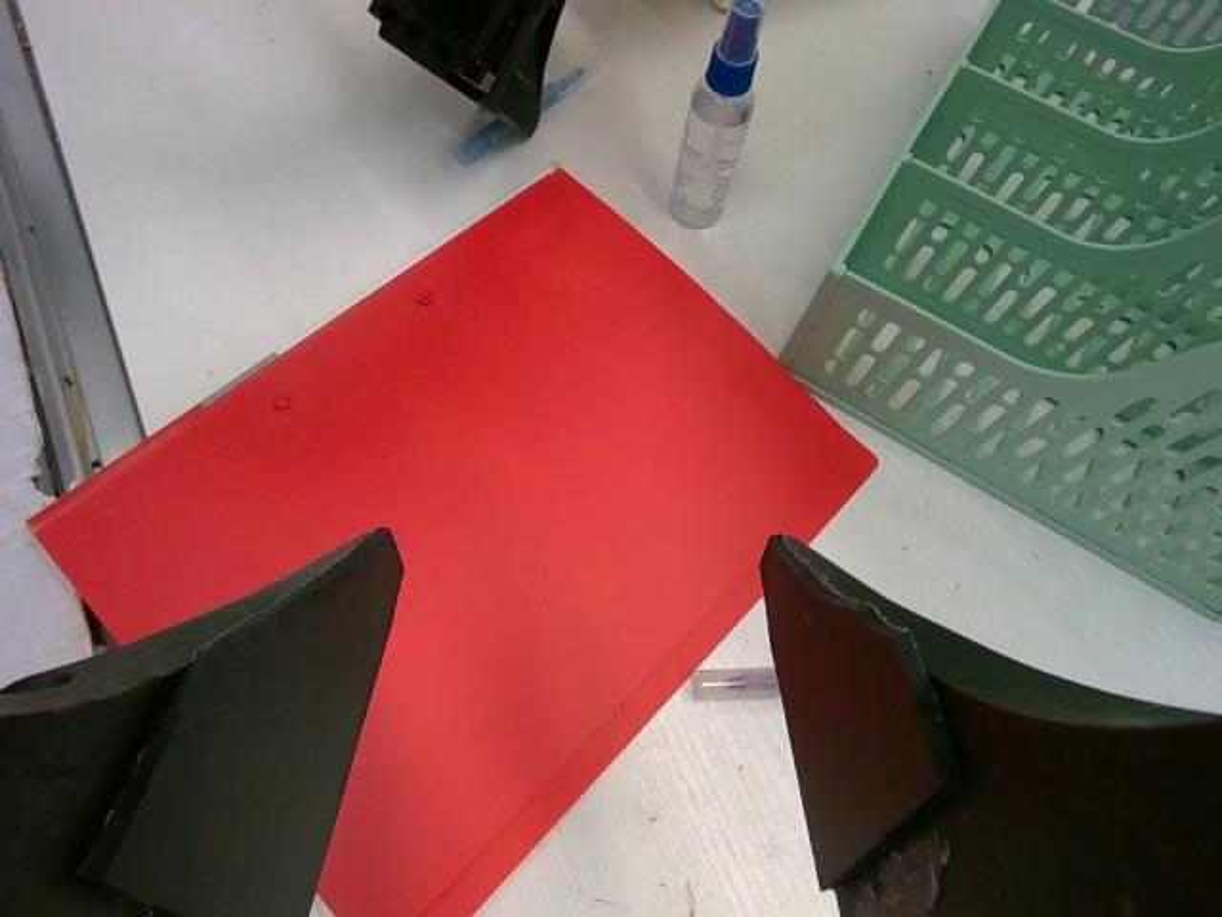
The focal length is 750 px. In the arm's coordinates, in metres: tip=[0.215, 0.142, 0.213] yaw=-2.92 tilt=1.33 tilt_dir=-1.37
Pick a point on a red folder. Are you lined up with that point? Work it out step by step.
Red folder: pixel (583, 453)
Where the gripper would land if it went straight down: (549, 697)
Offset right in the picture ≈ 0.010 m
Offset up in the picture ≈ 0.114 m
Picture right, in the arm's axes = (cos(yaw), sin(yaw)) = (cos(-2.92), sin(-2.92)) = (-0.976, -0.220)
Picture up, in the arm's axes = (-sin(yaw), cos(yaw)) = (0.220, -0.976)
Move = offset right · picture right + offset up · picture up = 0.010 · (-0.976, -0.220) + 0.114 · (0.220, -0.976) = (0.015, -0.113) m
Goal = tip + move = (0.215, 0.142) + (0.015, -0.113) = (0.230, 0.029) m
Length of the move = √(0.015² + (-0.113)²) = 0.114 m
Lined up (within 0.02 m)? 0.114 ≥ 0.02, so no
